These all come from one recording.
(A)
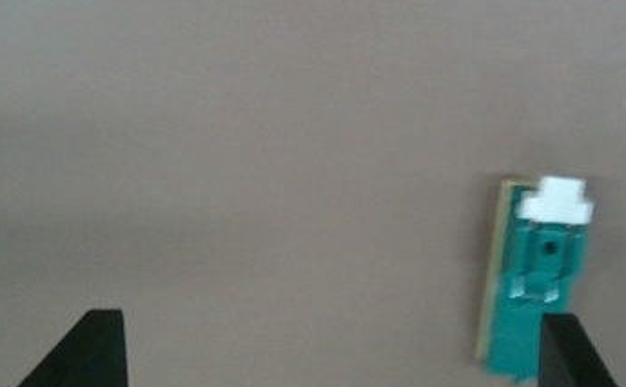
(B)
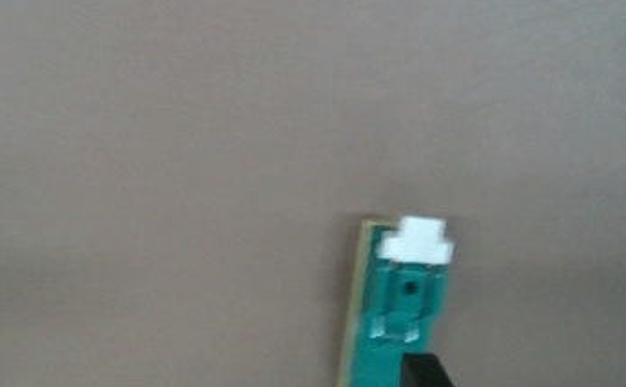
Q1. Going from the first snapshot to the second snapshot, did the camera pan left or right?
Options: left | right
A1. right

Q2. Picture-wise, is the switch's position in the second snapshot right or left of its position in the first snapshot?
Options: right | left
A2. left

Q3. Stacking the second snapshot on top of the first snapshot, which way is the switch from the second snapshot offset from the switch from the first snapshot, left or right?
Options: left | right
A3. left

